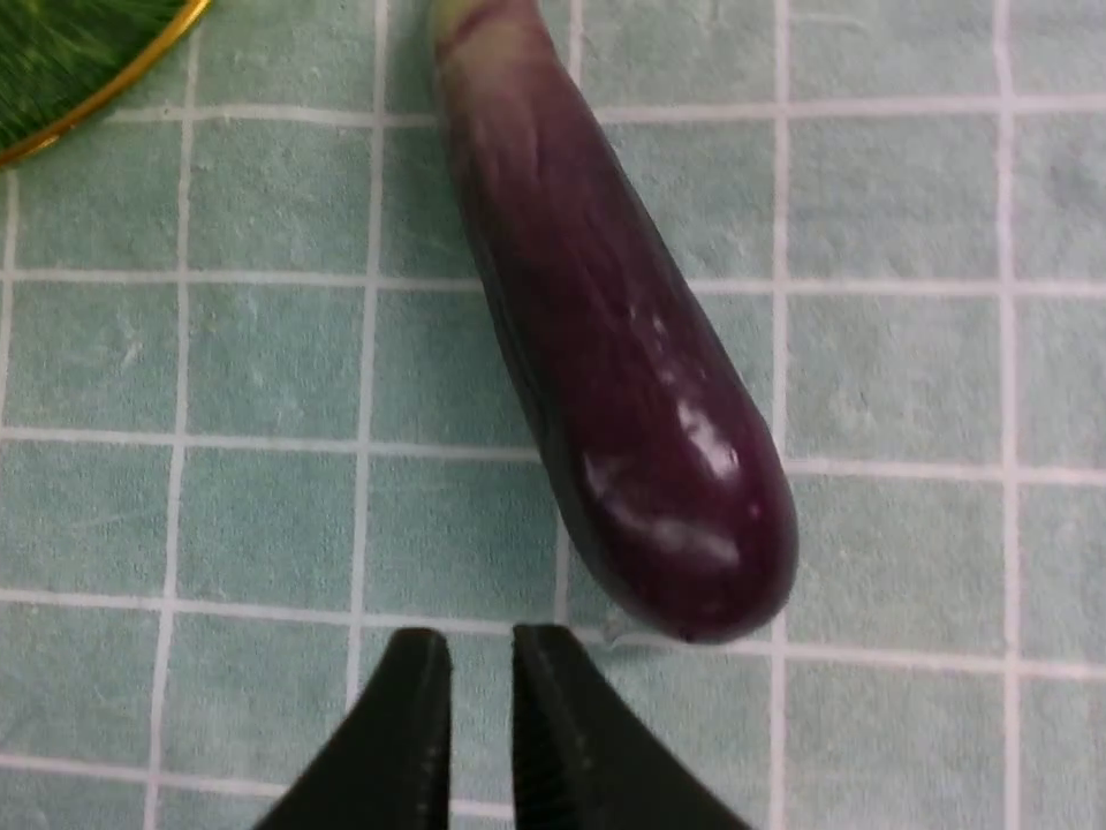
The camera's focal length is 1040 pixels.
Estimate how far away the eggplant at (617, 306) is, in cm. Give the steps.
Actual span: about 4.0 cm
Opposite edges: (501, 350), (686, 281)
Apparent span = sqrt((686 - 501)^2 + (350 - 281)^2) = 197 px
Depth = focal length * actual span / apparent span = 1040 * 4.0 / 197 = 21.1 cm
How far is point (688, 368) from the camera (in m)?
0.20
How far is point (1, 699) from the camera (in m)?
0.26
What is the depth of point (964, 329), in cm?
23.3
